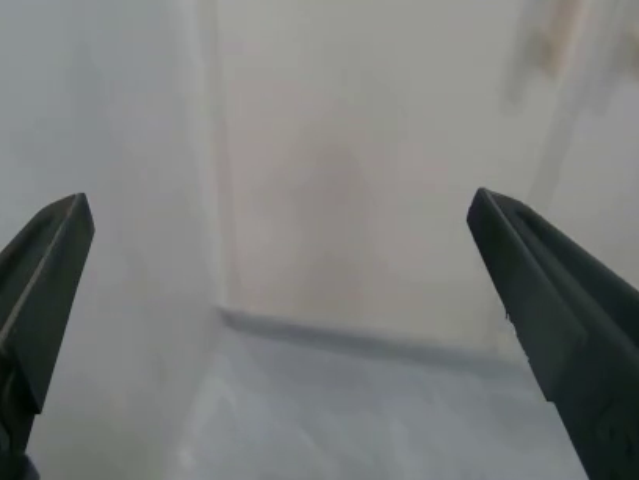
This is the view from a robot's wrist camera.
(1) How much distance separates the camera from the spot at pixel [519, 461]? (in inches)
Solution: 31.9 inches.
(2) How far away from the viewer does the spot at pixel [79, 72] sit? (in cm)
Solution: 42.0 centimetres.
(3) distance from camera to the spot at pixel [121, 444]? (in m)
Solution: 0.561 metres.
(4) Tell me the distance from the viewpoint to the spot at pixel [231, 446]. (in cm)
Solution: 78.9 centimetres.
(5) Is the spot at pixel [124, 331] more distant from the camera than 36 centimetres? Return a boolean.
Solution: True
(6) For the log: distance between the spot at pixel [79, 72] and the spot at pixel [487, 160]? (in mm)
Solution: 463 millimetres.
